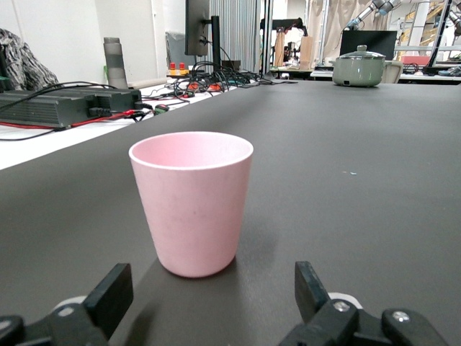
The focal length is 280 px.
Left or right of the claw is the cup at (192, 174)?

left

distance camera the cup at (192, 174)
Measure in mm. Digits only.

142

